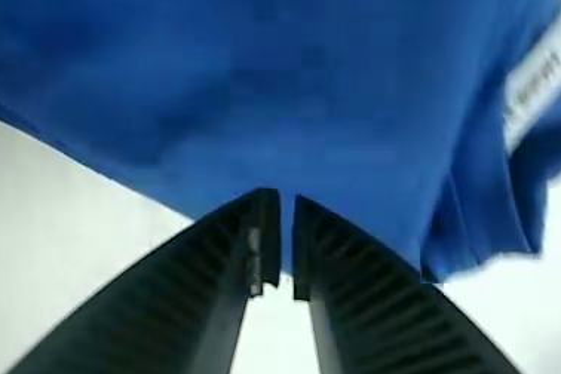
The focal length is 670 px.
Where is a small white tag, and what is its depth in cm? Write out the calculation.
Position in the image: (543, 76)
Edges: (522, 63), (559, 94)
Size in the image = sqrt((559 - 522)^2 + (94 - 63)^2) = 48 px
True size: about 1.1 cm
Distance = focal length * true size / size in the image = 670 * 1.1 / 48 = 15.4 cm
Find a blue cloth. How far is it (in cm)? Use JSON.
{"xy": [214, 27], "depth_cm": 15.6}
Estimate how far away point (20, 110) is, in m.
0.162
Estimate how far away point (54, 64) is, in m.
0.159
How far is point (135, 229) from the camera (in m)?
0.192
